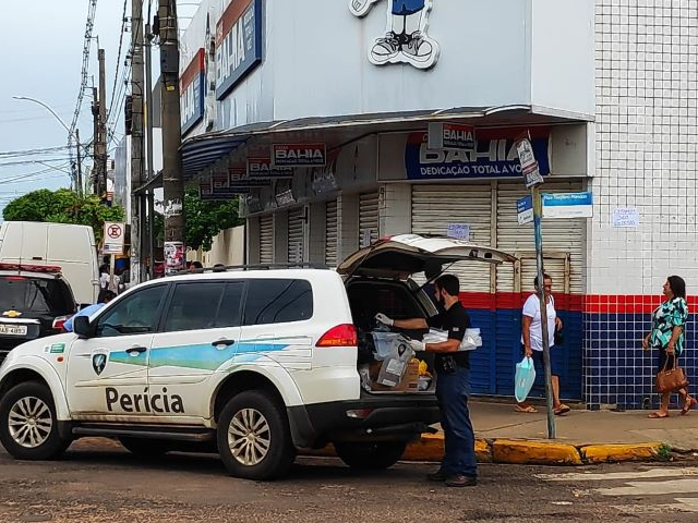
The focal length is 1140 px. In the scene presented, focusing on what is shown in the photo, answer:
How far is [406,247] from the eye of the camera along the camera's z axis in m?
9.92

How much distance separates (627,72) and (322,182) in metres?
5.92

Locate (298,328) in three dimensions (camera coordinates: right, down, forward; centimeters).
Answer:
(-43, 57, 971)

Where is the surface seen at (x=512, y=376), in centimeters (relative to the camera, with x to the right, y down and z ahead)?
(218, 154, 1522)

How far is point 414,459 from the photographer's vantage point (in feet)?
39.3

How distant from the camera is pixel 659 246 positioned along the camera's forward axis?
14483mm

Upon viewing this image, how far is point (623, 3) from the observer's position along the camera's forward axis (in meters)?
14.5

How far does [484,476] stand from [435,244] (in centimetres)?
226

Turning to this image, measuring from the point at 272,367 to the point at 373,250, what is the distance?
1378mm

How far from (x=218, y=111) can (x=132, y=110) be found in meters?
6.25

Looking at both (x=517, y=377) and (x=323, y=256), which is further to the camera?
(x=323, y=256)

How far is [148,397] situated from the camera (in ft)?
34.2

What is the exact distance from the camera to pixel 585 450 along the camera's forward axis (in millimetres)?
11471

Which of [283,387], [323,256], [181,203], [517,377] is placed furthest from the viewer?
[323,256]

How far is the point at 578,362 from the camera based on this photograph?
48.7ft

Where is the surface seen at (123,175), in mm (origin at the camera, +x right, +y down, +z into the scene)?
(-10322, -3927, 52457)

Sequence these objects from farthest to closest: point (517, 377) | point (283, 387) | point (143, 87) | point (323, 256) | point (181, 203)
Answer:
point (143, 87) → point (323, 256) → point (181, 203) → point (517, 377) → point (283, 387)

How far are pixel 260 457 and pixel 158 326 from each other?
5.49ft

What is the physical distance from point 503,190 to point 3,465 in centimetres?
760

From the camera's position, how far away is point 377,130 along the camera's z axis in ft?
51.3

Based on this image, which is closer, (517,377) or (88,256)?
(517,377)

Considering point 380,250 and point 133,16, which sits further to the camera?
point 133,16

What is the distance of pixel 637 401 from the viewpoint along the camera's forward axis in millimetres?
14431
